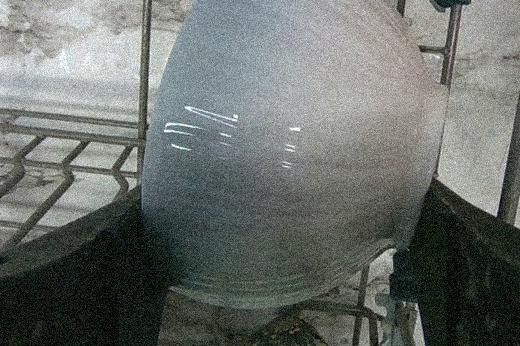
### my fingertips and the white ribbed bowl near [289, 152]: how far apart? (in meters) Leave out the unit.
0.053

